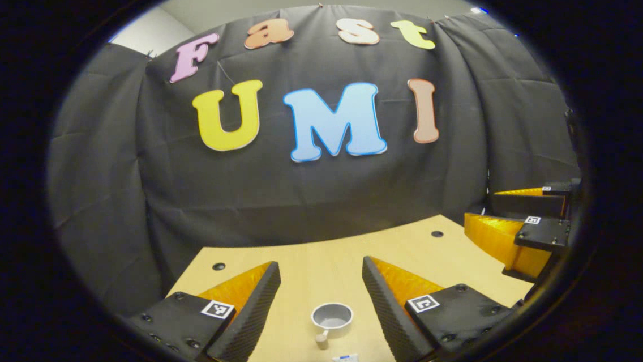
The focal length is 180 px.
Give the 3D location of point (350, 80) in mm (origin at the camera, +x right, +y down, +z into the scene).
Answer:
(122, -472, 629)

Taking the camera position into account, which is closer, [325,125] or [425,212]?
[325,125]

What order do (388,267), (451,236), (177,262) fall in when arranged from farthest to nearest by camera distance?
(177,262)
(451,236)
(388,267)

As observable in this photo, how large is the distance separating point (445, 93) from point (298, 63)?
2.459 ft

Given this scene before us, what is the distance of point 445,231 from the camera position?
0.612m

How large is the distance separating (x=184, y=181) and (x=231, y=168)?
260 mm

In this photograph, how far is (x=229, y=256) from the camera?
574 millimetres

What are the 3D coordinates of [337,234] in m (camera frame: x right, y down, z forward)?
(0.072, 0.266, 0.755)

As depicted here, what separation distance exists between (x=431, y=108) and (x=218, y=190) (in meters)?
1.044

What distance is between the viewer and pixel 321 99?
2.055 feet

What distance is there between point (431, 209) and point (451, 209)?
16.0 centimetres

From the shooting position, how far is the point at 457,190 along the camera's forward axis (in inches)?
30.64

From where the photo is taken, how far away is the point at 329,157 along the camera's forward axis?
68.2 cm

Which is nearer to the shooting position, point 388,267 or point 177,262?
point 388,267

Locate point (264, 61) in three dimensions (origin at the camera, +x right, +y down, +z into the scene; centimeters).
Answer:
(-24.2, -58.1, 57.8)

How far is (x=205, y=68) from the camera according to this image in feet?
1.805

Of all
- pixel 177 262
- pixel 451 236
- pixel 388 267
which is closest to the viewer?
pixel 388 267

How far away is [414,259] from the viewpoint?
0.489 meters

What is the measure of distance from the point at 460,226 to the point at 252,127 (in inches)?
40.21

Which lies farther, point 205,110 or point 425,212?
point 425,212

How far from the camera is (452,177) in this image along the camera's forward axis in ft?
2.483

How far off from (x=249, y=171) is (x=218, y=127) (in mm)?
255

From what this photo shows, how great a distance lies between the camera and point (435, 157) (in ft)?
2.387
